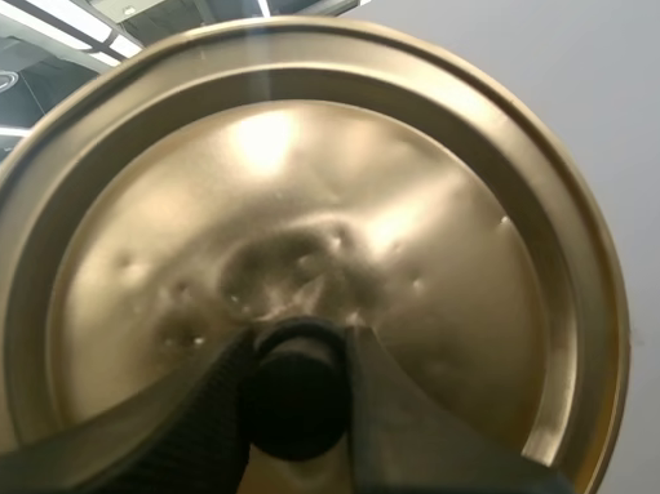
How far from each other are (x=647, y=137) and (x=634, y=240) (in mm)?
81

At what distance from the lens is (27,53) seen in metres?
2.06

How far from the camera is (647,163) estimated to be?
1.239 feet

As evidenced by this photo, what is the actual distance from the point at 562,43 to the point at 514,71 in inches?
1.70

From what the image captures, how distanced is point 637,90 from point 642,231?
0.361 feet

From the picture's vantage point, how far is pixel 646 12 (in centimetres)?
36.1

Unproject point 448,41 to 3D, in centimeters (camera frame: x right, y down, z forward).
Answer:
(8.7, -15.1, 35.7)

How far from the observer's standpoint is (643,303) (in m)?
0.40

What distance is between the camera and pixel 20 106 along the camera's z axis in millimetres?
2260

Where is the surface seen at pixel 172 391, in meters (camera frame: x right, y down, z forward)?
(-0.027, 0.025, 0.090)

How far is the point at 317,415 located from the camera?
0.374 feet

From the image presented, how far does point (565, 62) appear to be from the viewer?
365 millimetres

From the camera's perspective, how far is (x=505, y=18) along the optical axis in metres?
0.36

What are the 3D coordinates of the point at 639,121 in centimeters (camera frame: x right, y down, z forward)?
(24.0, -9.7, 37.2)

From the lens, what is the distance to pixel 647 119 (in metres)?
0.37
